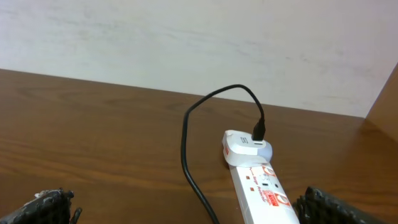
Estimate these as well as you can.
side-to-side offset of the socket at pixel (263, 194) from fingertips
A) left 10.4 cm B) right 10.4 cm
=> B
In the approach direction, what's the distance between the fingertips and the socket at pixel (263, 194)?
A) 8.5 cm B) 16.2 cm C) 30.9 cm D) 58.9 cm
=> B
